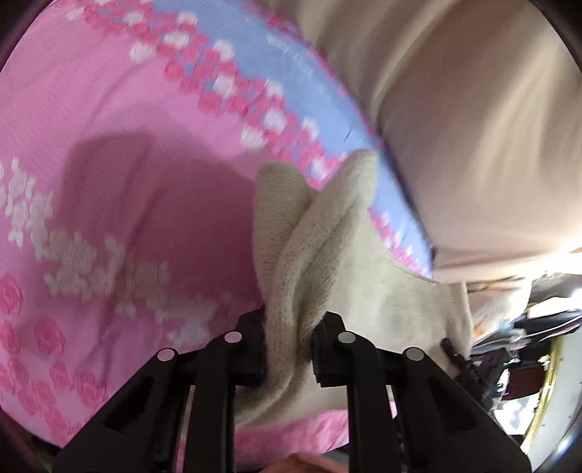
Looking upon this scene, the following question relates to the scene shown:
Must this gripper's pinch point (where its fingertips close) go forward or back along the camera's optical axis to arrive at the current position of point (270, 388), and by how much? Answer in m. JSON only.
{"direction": "back", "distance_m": 0.057}

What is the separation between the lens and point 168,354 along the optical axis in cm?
6.3

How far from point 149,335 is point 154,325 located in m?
0.012

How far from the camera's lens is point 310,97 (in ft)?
1.120

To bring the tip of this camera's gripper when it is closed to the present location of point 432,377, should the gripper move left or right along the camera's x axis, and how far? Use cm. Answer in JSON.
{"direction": "right", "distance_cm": 4.6}

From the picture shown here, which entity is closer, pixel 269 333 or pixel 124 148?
pixel 269 333

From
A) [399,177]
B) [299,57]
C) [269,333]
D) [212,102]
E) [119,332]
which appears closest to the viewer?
[269,333]

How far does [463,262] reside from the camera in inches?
27.11

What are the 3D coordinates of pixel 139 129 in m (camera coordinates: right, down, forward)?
(-0.151, -0.111, 0.166)

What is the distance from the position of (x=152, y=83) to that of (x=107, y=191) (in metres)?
0.132

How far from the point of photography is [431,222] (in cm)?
64.1

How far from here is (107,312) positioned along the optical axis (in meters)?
0.140

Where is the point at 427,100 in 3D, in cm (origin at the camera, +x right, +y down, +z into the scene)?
(29.2, -29.8, 33.8)

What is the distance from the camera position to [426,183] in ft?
1.730

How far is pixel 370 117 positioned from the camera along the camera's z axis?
0.480 m

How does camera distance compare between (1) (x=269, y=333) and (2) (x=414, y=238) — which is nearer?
(1) (x=269, y=333)

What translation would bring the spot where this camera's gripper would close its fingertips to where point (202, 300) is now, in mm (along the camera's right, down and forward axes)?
(-88, 25, 75)

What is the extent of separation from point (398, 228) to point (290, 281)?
1.833 feet

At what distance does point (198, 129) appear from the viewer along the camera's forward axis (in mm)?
213

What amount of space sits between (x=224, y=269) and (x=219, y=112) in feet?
0.609

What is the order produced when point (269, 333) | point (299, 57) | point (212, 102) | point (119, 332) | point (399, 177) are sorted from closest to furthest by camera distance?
1. point (269, 333)
2. point (119, 332)
3. point (212, 102)
4. point (299, 57)
5. point (399, 177)

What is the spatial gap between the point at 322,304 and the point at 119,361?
0.196 m

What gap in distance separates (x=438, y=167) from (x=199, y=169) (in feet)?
1.779

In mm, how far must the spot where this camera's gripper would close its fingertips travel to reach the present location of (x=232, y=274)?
118

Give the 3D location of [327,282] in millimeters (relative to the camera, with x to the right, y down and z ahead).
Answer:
(16, 18, 92)

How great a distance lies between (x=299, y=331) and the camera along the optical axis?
87 millimetres

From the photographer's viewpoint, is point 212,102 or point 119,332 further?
point 212,102
